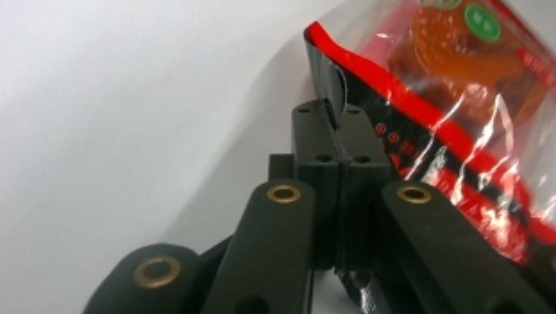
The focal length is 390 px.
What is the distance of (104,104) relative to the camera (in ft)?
0.39

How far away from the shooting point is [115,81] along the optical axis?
0.400 feet

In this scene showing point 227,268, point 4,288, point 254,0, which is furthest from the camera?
point 254,0

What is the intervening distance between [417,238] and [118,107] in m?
0.09

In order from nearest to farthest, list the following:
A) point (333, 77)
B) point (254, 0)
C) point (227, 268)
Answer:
point (227, 268), point (333, 77), point (254, 0)

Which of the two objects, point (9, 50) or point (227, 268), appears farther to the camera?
point (9, 50)

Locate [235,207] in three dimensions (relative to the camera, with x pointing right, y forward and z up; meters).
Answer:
(-0.012, 0.114, -0.015)

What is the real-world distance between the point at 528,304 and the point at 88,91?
0.391ft

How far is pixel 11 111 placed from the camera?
11.0 centimetres

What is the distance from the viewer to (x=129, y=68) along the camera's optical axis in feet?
0.41

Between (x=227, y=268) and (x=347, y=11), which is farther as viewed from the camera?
(x=347, y=11)

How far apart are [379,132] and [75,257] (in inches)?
3.42

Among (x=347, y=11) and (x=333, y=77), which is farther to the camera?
(x=347, y=11)

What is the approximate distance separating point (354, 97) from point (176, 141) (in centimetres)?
5.5

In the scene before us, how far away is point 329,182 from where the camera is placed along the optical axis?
3.32 inches

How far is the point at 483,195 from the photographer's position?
10.6cm

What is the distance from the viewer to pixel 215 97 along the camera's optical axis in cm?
12.9

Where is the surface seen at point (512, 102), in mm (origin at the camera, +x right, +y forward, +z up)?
(76, 121, 18)

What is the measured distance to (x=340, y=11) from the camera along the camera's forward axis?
159mm

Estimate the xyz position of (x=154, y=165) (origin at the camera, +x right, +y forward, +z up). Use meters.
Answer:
(-0.035, 0.113, -0.002)

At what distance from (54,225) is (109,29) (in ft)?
0.22

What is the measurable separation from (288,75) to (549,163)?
11.6 centimetres

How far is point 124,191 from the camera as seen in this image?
0.354ft
